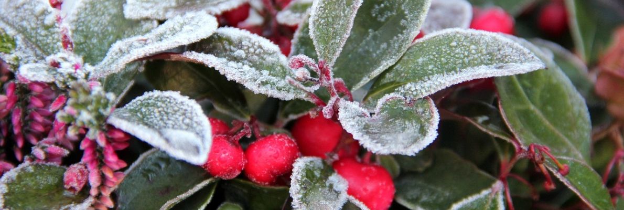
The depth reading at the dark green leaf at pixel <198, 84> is 136 millimeters.
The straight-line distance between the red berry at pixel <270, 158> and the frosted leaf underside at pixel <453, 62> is 34 millimeters.
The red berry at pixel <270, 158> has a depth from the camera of 128 millimeters.
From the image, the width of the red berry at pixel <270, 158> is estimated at 10 millimeters.
